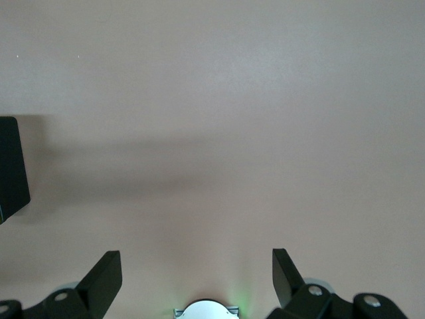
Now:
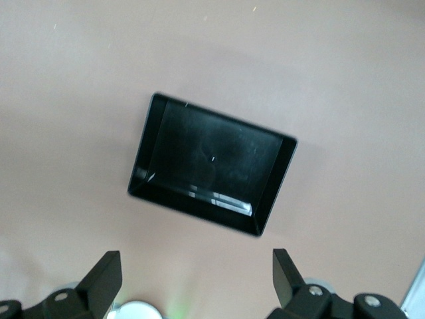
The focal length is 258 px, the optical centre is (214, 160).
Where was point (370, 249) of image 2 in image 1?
[412, 169]
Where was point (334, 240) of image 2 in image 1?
[373, 173]
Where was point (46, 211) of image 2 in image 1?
[80, 244]
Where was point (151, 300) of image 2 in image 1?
[211, 296]
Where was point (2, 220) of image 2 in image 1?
[41, 268]
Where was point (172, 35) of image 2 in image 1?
[141, 22]
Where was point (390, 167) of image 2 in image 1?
[407, 78]
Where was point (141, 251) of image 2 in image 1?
[185, 251]
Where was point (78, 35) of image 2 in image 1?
[46, 57]
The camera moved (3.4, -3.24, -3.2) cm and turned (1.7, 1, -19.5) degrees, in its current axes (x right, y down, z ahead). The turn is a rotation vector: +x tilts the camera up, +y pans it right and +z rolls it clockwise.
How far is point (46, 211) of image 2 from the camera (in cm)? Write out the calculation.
Same point in image 1: (80, 244)
Lens distortion: small
Corrected for the turn = (80, 244) rotated by (-1.7, -1, 19.5) degrees = (51, 202)
Shift in y = 202 - 211 = -9 px, too small to triangulate
Depth by eye ≈ 72.0 cm
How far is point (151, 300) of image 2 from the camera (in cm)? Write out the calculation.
Same point in image 1: (211, 296)
Lens distortion: small
Corrected for the turn = (211, 296) rotated by (-1.7, -1, 19.5) degrees = (159, 296)
Shift in x = 159 - 151 = 8 px, too small to triangulate
Depth by eye ≈ 75.3 cm
